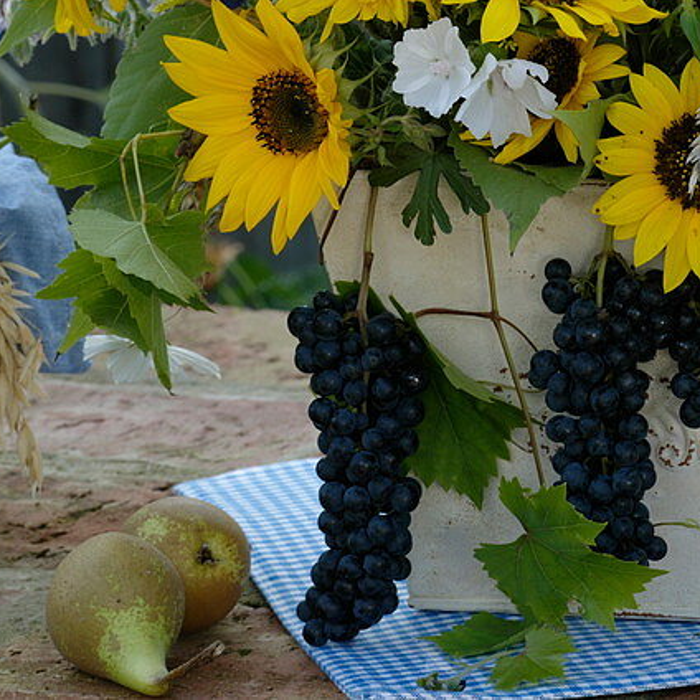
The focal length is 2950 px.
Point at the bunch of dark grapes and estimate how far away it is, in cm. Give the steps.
Position in the image: (360, 461)
Edge pixels: (349, 639), (354, 289)
Apparent size = sqrt((354 - 349)**2 + (639 - 289)**2) = 350 px
True size ~ 13.4 cm
Distance from the camera = focal length * true size / apparent size = 2950 * 13.4 / 350 = 112.9 cm
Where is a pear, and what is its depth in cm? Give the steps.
Position in the image: (197, 553)
Edge pixels: (162, 497), (231, 610)
Apparent size = sqrt((231 - 162)**2 + (610 - 497)**2) = 132 px
True size ~ 5.3 cm
Distance from the camera = focal length * true size / apparent size = 2950 * 5.3 / 132 = 118.4 cm
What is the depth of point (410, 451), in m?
1.15
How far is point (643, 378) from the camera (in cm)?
113.0
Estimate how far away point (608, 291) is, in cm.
113.2
